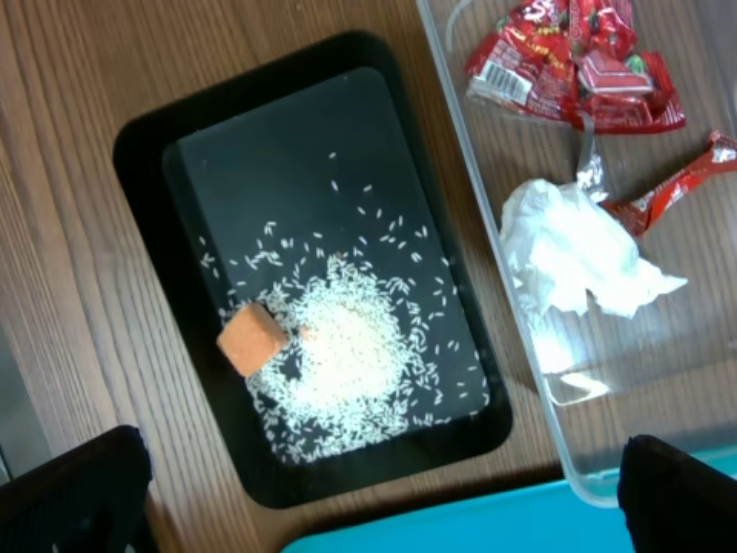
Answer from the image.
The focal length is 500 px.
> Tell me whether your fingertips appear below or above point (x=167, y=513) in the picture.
In the picture, the fingertips are above point (x=167, y=513).
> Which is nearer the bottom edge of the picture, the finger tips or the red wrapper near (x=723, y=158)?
The finger tips are closer to the bottom edge than the red wrapper near (x=723, y=158).
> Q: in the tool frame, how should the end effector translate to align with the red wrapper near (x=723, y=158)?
Jog 8.0 inches to the right and 0.2 inches up.
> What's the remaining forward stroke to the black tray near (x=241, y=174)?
About 10.4 inches.
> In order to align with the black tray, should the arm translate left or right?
Left, as far as I can tell.
